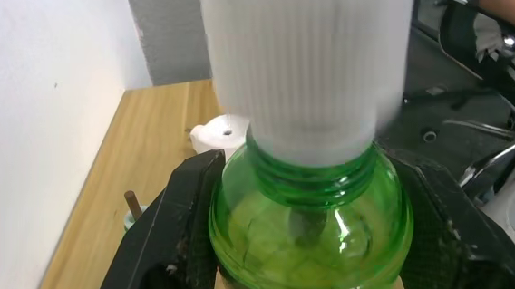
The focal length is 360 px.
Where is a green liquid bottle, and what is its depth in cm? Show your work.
Pixel: (325, 279)
Opposite edges: (211, 233), (407, 251)
Apparent size = sqrt((407 - 211)^2 + (251 - 233)^2) = 197 px
Actual size ≈ 3.8 cm
Depth = focal length * actual size / apparent size = 360 * 3.8 / 197 = 6.9 cm
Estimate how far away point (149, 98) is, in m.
0.523
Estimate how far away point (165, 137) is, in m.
0.433
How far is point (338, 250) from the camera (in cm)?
6.4
